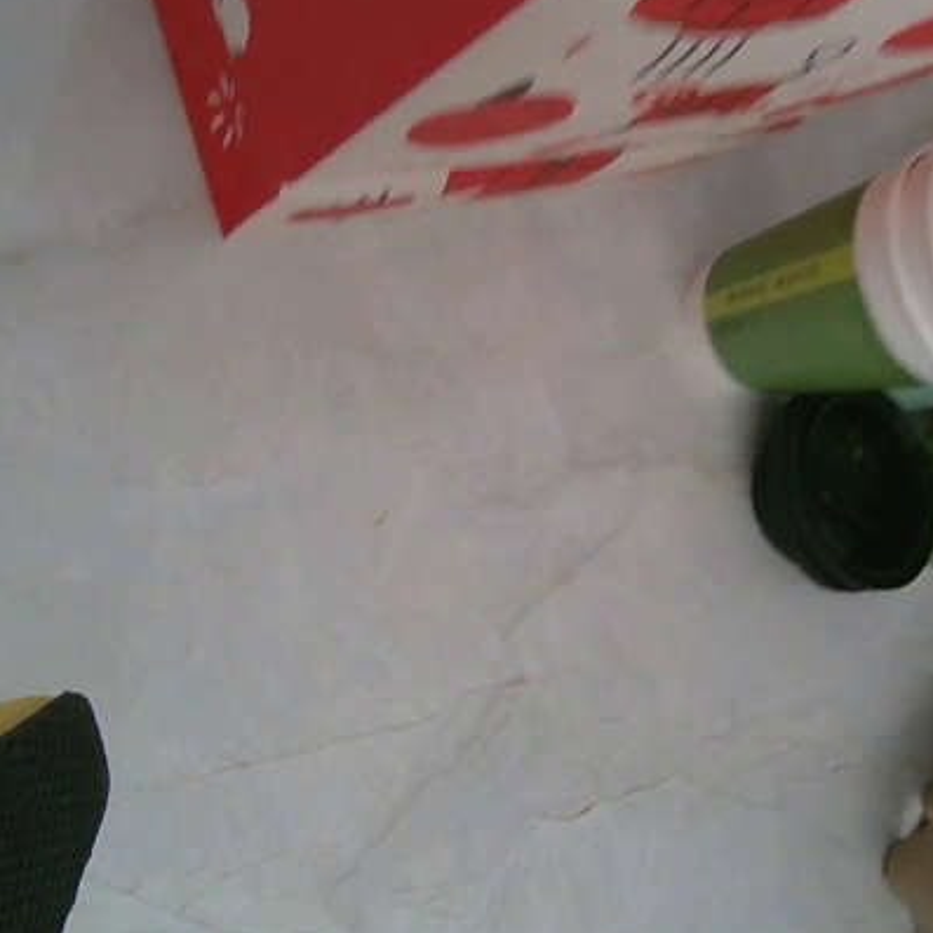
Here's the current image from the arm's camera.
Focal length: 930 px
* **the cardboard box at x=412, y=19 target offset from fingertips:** 2.6 centimetres to the left, 6.1 centimetres up, 12.1 centimetres forward
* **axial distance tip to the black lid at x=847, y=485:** 27.6 centimetres
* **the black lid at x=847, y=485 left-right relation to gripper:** right
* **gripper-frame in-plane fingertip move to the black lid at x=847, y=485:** 13.0 centimetres to the right, 13.7 centimetres down
